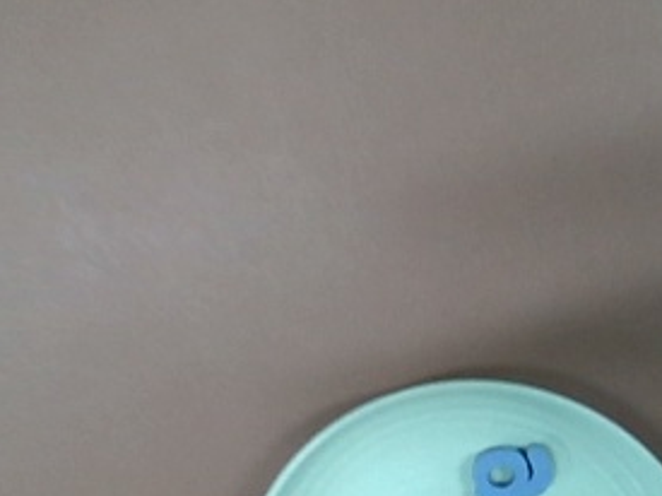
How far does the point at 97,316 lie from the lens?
0.42 meters

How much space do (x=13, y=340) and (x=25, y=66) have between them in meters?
0.13

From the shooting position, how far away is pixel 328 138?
1.354ft

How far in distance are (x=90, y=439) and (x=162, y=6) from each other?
0.20m

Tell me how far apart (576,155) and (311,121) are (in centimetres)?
11.4

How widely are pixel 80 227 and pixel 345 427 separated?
0.15m

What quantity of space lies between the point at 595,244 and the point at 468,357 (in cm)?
7.3

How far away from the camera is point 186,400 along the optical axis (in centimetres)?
42.3

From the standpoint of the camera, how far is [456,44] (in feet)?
1.33

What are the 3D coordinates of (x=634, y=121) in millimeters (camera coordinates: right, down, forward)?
(127, -53, 403)

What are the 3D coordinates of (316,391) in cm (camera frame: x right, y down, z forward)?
(-0.7, 6.5, 41.9)

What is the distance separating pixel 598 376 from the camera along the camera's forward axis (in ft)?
1.34

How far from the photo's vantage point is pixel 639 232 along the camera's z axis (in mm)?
405

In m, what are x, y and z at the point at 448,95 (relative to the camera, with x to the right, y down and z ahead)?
(0.050, -0.065, 0.408)

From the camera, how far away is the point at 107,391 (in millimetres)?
425

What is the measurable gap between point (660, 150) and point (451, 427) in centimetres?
14.7

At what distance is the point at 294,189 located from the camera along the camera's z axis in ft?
1.36

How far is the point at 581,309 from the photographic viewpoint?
40.9cm
